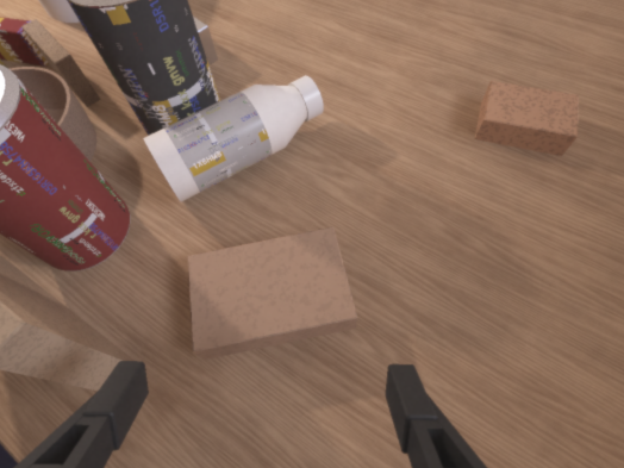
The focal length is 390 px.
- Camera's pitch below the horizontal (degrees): 62
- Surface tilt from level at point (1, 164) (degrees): 90
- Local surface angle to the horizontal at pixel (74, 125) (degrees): 88
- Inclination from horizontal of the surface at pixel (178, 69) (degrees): 90
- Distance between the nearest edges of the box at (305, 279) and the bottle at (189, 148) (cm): 4.6
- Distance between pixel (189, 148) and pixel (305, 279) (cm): 11.4
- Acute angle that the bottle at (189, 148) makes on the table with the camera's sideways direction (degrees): 32
